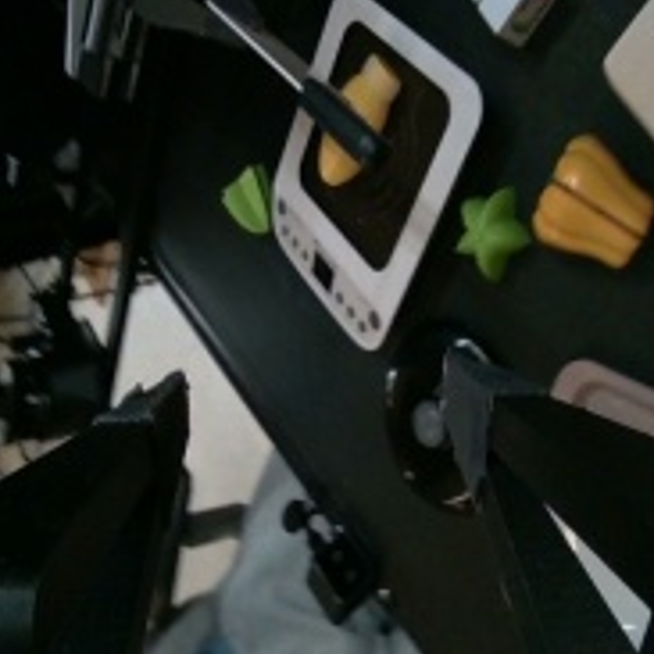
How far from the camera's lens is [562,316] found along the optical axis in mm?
381

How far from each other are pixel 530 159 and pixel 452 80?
6.7cm

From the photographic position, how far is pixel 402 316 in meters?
0.465

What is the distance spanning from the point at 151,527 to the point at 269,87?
480 mm

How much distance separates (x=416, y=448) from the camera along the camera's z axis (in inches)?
17.71

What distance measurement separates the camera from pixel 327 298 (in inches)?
19.39

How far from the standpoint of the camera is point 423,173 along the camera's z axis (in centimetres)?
41.4

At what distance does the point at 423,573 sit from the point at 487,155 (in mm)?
254

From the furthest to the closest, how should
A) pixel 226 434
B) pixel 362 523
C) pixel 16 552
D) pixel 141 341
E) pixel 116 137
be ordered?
pixel 141 341
pixel 226 434
pixel 116 137
pixel 362 523
pixel 16 552

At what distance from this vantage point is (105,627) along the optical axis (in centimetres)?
10.5

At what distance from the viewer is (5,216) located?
2.521 ft

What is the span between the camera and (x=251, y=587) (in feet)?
2.633

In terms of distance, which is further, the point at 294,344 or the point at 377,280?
the point at 294,344

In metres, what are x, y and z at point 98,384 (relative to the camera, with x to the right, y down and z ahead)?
(-0.367, 0.069, 0.874)

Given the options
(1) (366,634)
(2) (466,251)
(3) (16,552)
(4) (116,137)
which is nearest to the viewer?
(3) (16,552)

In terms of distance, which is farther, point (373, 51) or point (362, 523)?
point (362, 523)

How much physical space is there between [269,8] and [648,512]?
0.534 meters

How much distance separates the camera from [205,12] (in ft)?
1.214

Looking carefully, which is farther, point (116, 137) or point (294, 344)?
point (116, 137)

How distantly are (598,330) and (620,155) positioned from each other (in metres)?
0.081

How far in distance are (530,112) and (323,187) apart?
16.8 cm

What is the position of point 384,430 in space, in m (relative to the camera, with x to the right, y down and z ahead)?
(0.048, 0.066, 0.484)

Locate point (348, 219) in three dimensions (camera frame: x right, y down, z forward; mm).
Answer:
(17, -66, 462)
